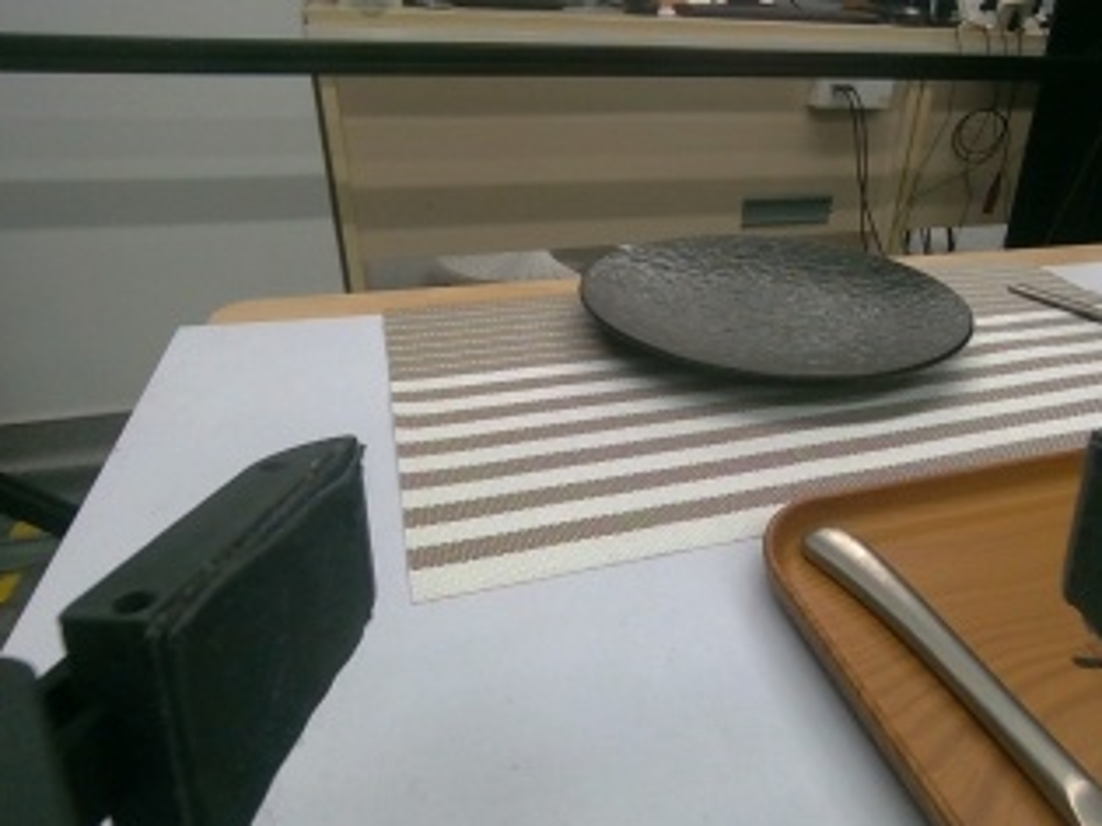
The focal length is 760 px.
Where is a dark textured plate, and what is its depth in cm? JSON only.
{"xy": [774, 306], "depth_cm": 43.9}
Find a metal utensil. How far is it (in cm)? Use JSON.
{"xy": [841, 554], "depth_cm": 24.2}
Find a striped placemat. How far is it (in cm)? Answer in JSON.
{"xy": [592, 456], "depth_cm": 30.1}
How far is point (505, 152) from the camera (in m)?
1.39
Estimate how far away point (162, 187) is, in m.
1.22
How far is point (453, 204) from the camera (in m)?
1.41
